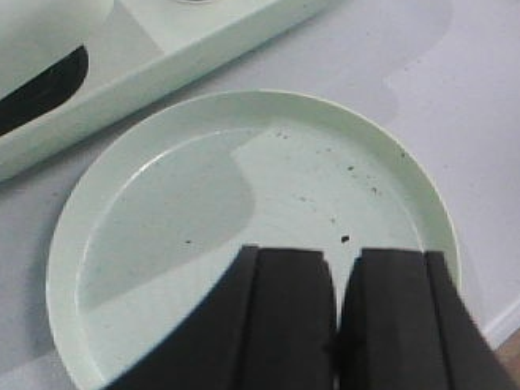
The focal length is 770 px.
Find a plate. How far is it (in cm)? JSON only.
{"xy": [220, 172], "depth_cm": 39.4}
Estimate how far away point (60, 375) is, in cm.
33.8
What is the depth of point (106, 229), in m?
0.370
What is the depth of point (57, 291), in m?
0.339
